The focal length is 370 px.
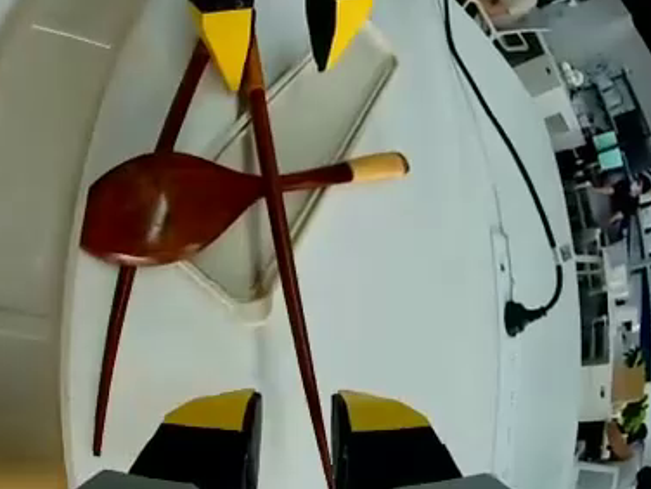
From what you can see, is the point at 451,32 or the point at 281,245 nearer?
the point at 281,245

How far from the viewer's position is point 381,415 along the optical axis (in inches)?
3.54

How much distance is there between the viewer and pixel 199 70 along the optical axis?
5.70 inches

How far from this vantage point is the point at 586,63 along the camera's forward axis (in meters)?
3.53

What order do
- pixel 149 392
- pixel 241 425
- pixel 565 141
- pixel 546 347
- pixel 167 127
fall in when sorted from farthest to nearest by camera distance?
pixel 565 141 > pixel 546 347 > pixel 167 127 > pixel 149 392 > pixel 241 425

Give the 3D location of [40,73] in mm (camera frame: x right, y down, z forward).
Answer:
(-108, -65, 97)

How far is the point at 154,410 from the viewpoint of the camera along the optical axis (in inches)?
4.37

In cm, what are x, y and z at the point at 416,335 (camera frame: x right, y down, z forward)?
(5.8, 5.8, 22.2)

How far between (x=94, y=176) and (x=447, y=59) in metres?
0.40

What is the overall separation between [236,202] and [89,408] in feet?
0.31

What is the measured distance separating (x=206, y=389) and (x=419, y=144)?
23.0 cm

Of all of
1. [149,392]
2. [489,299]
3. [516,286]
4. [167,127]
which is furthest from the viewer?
[516,286]

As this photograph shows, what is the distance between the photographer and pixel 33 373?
8.4 cm

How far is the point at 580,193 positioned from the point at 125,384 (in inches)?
170.39

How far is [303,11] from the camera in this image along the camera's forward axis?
0.690 feet

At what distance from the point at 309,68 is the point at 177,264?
0.467 feet

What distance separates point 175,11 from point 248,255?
0.419ft

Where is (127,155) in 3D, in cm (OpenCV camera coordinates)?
(-7.5, -3.3, 12.1)

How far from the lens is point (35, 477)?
0.237 feet

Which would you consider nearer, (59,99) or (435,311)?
(59,99)

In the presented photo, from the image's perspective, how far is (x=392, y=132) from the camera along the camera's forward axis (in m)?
0.25

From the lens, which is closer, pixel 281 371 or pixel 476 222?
pixel 281 371

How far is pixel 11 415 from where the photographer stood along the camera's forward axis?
74 mm
